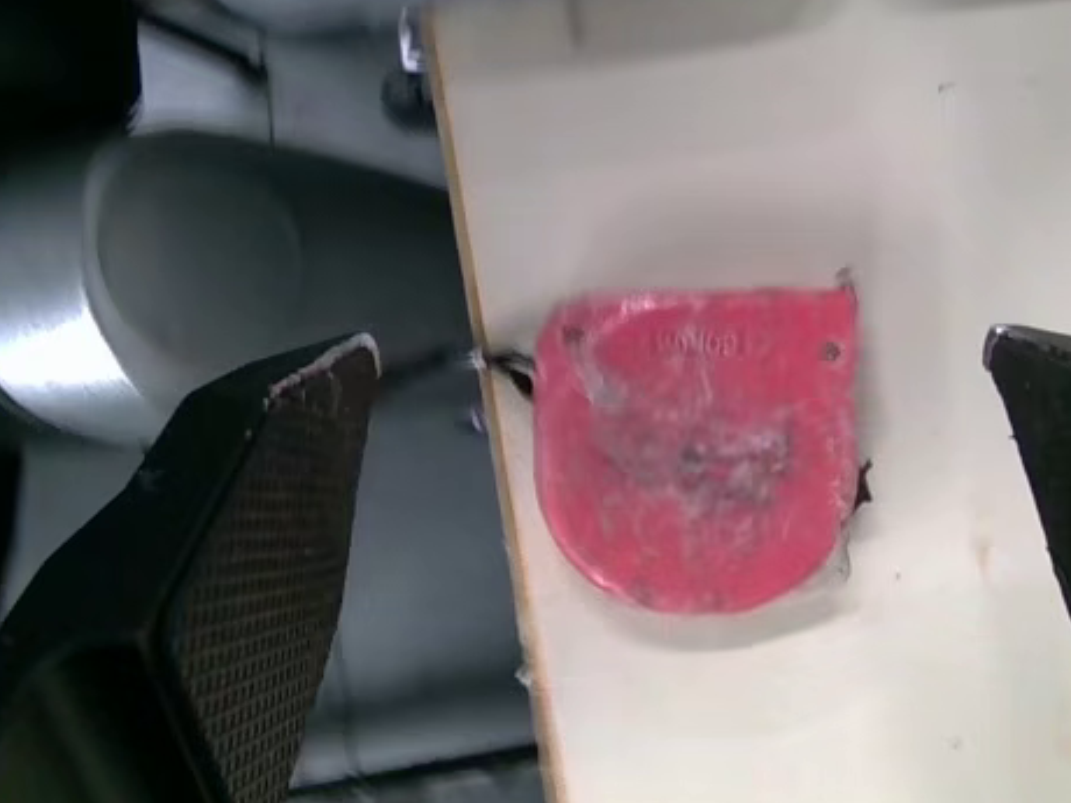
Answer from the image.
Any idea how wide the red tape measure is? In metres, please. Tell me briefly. About 0.056 m.
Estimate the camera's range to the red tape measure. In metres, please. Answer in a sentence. Its depth is about 0.160 m.
